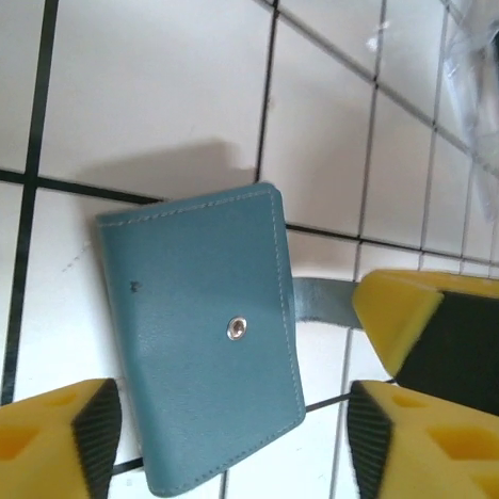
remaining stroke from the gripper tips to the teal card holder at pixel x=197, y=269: 61 mm.
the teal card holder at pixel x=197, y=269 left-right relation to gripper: Left.
